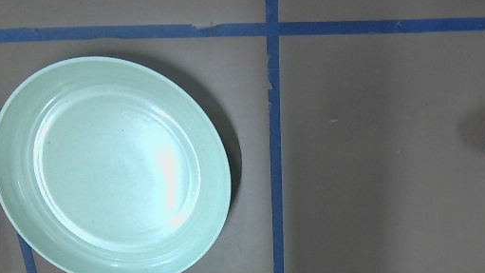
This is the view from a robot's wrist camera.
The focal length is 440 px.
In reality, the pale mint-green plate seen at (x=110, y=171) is 20 centimeters wide.
